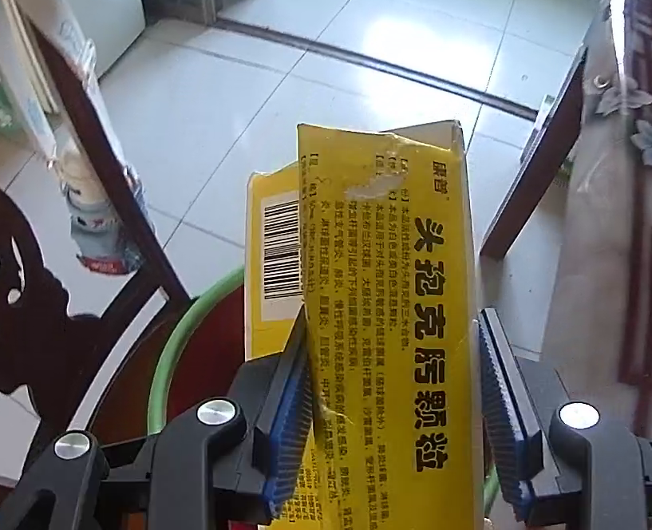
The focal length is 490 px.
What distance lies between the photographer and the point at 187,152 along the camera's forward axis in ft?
4.142

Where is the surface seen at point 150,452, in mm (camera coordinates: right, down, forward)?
(-31, 33, 78)

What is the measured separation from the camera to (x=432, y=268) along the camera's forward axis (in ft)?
0.354

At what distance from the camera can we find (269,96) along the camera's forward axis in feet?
4.485

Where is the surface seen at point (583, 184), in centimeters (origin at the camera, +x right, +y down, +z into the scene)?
(19.1, -5.7, 32.7)

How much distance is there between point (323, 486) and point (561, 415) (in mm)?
48

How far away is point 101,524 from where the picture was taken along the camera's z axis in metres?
0.066

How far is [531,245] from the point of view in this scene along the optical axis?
3.678ft

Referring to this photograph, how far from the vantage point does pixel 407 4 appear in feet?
5.349

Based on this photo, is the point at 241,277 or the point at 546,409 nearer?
the point at 546,409

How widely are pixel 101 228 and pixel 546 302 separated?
3.073 ft

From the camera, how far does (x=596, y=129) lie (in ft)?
1.162

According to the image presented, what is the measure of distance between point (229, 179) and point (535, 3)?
147.5cm

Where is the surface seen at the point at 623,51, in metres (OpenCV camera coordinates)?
(0.291, -0.207, 0.385)

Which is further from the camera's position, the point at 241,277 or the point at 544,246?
the point at 544,246

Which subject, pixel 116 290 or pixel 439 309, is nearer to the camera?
pixel 439 309

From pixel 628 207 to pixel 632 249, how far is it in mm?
36

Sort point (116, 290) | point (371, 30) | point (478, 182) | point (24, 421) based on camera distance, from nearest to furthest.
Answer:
point (24, 421) < point (116, 290) < point (478, 182) < point (371, 30)

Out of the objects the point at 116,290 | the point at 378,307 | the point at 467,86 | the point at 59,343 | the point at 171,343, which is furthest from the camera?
the point at 467,86

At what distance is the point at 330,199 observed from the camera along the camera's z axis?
0.105 meters

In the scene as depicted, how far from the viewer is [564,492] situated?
6.3 centimetres

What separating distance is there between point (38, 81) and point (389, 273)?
395 mm

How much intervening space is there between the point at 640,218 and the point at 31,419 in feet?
3.680
